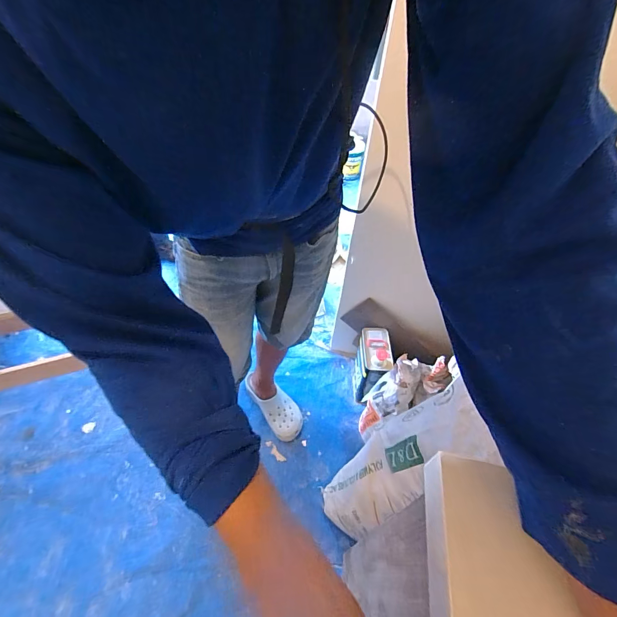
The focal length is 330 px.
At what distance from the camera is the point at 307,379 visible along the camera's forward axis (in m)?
1.273

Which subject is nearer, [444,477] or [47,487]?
[444,477]

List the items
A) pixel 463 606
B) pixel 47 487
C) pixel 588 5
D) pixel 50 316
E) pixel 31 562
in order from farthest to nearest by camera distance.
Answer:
pixel 47 487, pixel 31 562, pixel 50 316, pixel 463 606, pixel 588 5

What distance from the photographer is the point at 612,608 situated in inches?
6.93

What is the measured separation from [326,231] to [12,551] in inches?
46.87

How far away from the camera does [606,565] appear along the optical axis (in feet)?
0.554

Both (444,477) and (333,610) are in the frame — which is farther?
(444,477)

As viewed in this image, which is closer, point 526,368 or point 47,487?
point 526,368

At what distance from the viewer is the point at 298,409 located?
118.1 cm

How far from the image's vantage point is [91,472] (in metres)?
1.043

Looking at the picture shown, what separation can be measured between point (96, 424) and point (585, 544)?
1.330 meters

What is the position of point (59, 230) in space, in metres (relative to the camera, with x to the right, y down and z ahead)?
(-0.168, -0.053, 0.225)

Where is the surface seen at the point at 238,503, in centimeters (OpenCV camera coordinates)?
(-5.0, 14.0, 24.0)

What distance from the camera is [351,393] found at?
125.1cm

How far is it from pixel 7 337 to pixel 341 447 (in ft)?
4.656

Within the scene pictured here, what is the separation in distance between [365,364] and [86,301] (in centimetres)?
94.0

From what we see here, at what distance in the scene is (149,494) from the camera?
1.014 metres

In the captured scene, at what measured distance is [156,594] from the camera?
0.867 metres

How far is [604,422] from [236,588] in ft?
3.461

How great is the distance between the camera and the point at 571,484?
180mm

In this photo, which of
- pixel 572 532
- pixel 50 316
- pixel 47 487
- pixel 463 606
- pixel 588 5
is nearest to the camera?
pixel 588 5

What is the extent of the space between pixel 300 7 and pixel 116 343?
260 millimetres

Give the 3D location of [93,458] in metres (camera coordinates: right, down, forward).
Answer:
(-0.692, 0.481, 1.072)
